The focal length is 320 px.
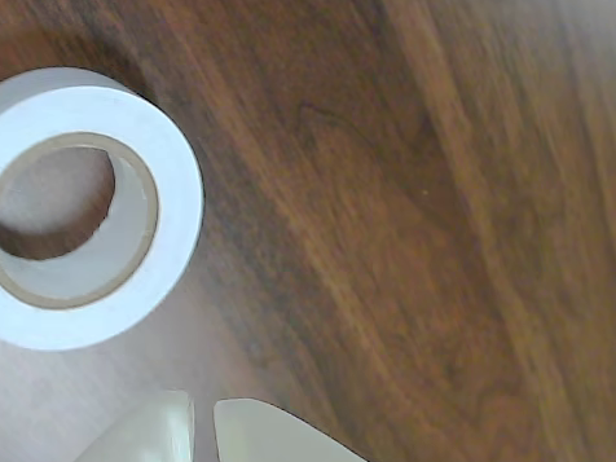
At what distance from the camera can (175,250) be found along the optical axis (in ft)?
0.51

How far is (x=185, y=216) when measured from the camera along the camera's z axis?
15.4 centimetres

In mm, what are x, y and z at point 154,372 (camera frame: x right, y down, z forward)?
(-95, 88, 185)

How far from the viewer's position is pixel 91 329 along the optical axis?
0.466 feet

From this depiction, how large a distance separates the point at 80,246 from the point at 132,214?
0.04 meters

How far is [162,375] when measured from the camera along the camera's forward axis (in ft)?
0.61

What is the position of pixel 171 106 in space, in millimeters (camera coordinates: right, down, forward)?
(-76, -68, 174)

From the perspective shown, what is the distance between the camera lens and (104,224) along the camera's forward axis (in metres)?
0.16

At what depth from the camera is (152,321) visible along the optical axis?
181 millimetres

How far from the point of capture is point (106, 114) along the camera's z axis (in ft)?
0.42

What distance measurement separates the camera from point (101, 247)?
0.16 meters

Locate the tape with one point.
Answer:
(176,193)

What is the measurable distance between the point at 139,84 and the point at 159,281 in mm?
105

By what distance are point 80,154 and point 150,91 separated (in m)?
0.05
